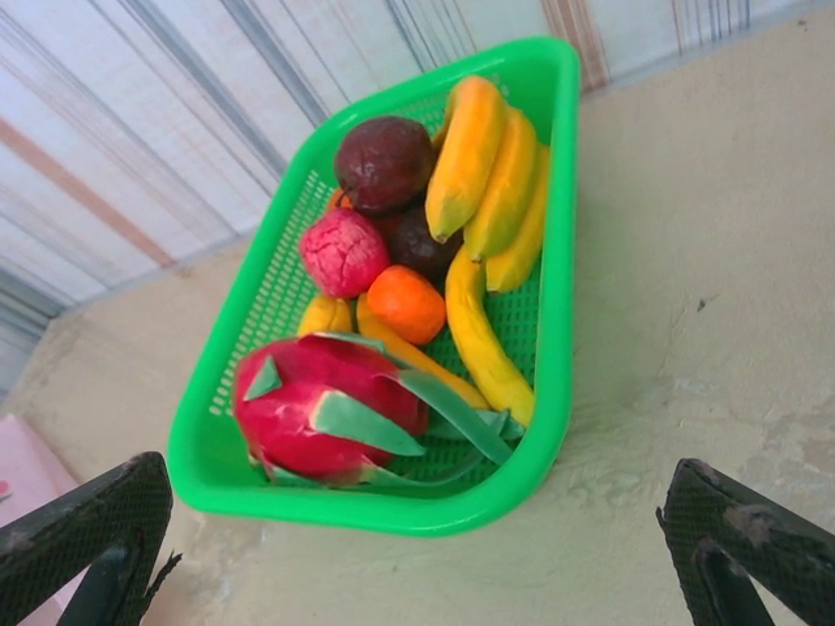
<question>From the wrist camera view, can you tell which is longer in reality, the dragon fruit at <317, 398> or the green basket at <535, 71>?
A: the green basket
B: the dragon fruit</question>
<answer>A</answer>
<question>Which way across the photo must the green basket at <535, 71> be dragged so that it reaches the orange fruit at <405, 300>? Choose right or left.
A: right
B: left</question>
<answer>B</answer>
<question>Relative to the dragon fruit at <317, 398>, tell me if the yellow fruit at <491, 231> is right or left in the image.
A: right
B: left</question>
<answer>A</answer>
